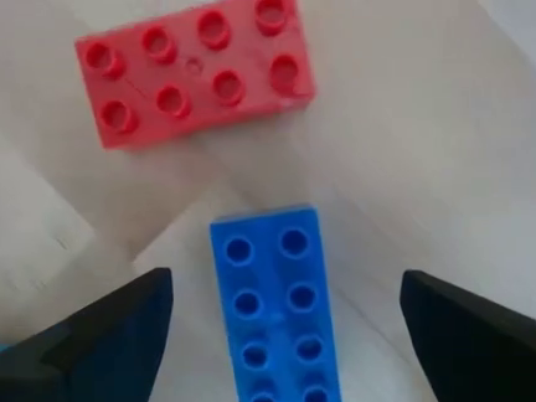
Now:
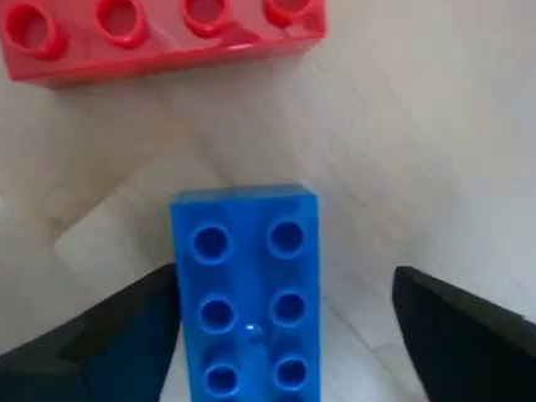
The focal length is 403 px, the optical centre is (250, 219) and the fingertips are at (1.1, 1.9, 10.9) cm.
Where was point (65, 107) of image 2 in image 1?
[139, 162]
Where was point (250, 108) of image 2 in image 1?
[269, 151]
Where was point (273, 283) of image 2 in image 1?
[288, 279]
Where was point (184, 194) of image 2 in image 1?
[221, 217]
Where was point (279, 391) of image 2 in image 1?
[302, 365]
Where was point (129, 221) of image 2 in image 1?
[187, 240]
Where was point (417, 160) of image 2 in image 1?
[411, 181]
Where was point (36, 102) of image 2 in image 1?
[119, 159]
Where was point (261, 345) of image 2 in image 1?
[283, 328]
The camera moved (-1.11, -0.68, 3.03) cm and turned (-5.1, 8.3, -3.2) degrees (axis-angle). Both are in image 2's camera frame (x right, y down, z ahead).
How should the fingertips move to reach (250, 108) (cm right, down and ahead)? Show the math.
Match in image 1: (269, 151)
Lens distortion: small
With the camera's turn undone = (269, 151) rotated by (5.1, -8.3, 3.2) degrees = (215, 113)
Shift in x = 215 - 250 = -35 px
Pixels from centre = 215 - 250 = -35 px
Depth = (focal length * move right - pixels from centre * move ahead) / shift = (403 * (-1.11) - (-35) * 3.03) / (-35) = (-447.33 - (-106.05)) / (-35) = -341.28 / (-35) = 9.8 cm
Right of the camera = (x - centre x) * depth / focal length = (250 - 250) * 9.8 / 403 = 0.0 cm
Down from the camera = (y - centre y) * depth / focal length = (108 - 219) * 9.8 / 403 = -2.7 cm
Offset = (right, down, depth) - fingertips = (0.0, -2.7, 9.8) - (1.1, 1.9, 10.9) = (-1.1, -4.6, -1.1) cm
Would the fingertips close on that exact spot? no
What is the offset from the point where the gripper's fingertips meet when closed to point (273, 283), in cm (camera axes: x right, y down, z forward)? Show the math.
Match in image 1: (288, 279)
Lens distortion: small
With the camera's turn undone = (288, 279) rotated by (5.1, -8.3, 3.2) degrees = (227, 243)
Shift in x = 227 - 273 = -46 px
Pixels from centre = 227 - 250 = -23 px
Depth = (focal length * move right - pixels from centre * move ahead) / shift = (403 * (-1.11) - (-23) * 3.03) / (-46) = (-447.33 - (-69.69)) / (-46) = -377.64 / (-46) = 8.2 cm
Right of the camera = (x - centre x) * depth / focal length = (273 - 250) * 8.2 / 403 = 0.5 cm
Down from the camera = (y - centre y) * depth / focal length = (283 - 219) * 8.2 / 403 = 1.3 cm
Offset = (right, down, depth) - fingertips = (0.5, 1.3, 8.2) - (1.1, 1.9, 10.9) = (-0.6, -0.6, -2.7) cm
Would the fingertips close on that exact spot? maybe
